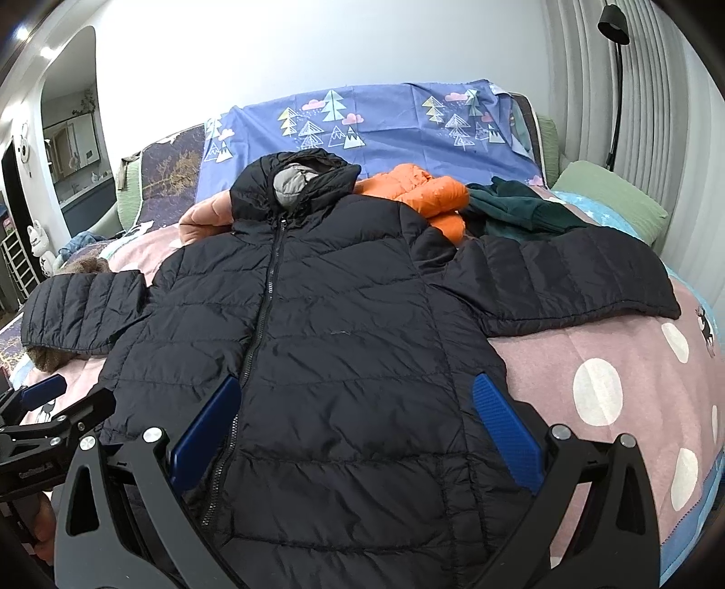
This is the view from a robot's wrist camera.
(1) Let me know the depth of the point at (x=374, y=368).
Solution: 22.0 centimeters
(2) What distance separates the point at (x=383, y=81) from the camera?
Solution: 94.2 centimeters
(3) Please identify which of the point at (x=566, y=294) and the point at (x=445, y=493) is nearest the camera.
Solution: the point at (x=445, y=493)
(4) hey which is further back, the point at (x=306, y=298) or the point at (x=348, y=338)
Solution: the point at (x=306, y=298)
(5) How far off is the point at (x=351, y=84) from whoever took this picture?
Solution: 95.1 centimeters
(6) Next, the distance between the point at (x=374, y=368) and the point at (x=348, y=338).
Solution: 4.8 centimeters
